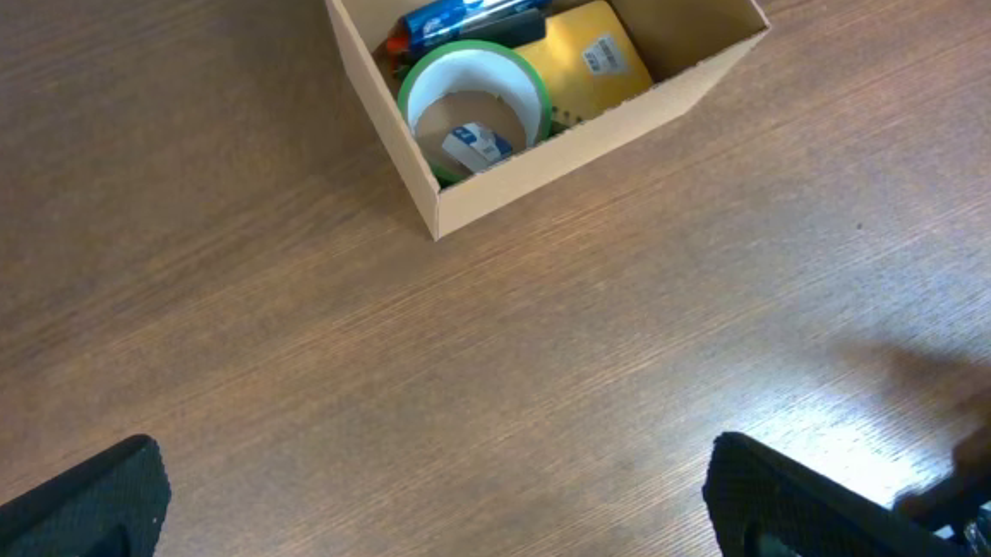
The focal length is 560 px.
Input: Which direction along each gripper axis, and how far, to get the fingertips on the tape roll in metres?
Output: 0.017 metres right, 0.032 metres up and 0.293 metres forward
